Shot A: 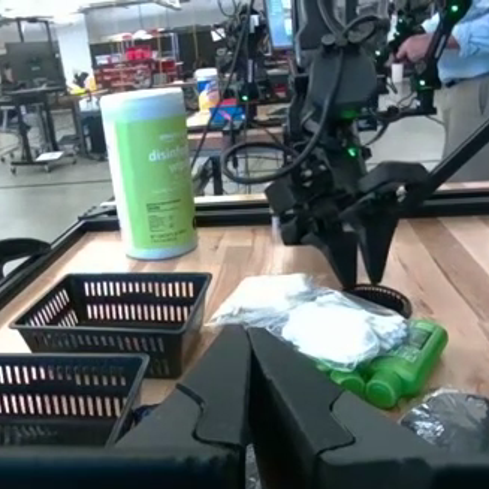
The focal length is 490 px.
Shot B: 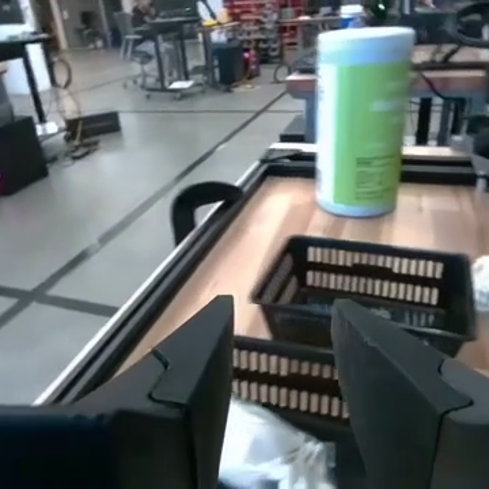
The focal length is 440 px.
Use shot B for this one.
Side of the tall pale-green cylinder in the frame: right.
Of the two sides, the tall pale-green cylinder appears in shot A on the left.
